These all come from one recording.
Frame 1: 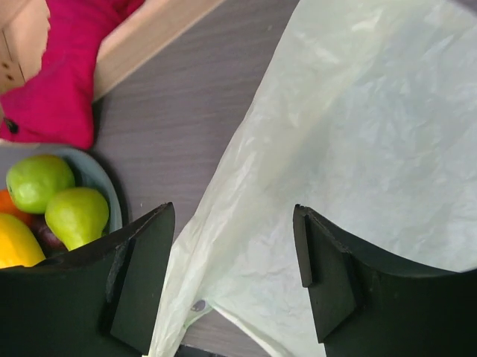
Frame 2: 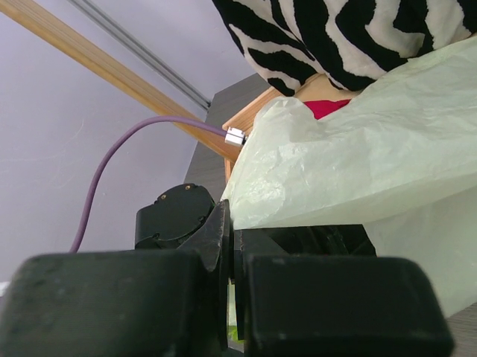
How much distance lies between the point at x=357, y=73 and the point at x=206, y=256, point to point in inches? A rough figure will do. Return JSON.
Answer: {"result_in": 19}
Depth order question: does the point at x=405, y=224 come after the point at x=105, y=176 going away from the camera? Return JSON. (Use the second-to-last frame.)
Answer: {"result": false}
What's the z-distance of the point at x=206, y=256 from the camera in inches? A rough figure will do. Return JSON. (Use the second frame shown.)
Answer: {"result_in": 3}
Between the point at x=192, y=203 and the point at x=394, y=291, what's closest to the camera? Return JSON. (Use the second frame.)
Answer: {"result": "point at x=394, y=291"}
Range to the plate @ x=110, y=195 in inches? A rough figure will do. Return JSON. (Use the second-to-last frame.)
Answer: {"result_in": 15}
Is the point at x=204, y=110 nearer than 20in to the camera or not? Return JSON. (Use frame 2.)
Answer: {"result": false}
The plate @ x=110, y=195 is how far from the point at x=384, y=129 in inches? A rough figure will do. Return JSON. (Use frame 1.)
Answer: {"result_in": 13}
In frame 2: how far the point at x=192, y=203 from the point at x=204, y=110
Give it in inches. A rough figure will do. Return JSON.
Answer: {"result_in": 33}
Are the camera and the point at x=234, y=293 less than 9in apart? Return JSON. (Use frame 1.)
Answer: {"result": false}
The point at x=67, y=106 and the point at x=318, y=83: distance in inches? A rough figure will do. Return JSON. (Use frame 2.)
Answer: {"result_in": 24}
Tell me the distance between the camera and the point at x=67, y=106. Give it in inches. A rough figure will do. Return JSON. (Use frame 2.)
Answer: {"result_in": 28}
